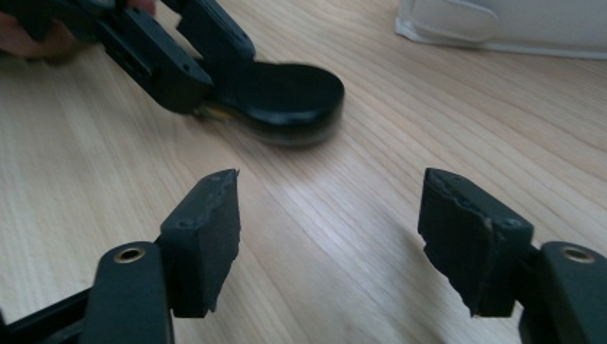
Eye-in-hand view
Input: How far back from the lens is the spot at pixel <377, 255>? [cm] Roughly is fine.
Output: ~11 cm
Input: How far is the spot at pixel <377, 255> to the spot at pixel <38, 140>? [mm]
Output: ~170 mm
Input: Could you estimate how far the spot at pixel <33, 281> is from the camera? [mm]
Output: ~113 mm
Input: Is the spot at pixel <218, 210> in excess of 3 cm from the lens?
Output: yep
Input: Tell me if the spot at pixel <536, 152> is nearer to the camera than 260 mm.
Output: yep
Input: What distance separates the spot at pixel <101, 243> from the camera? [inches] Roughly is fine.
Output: ~5 in
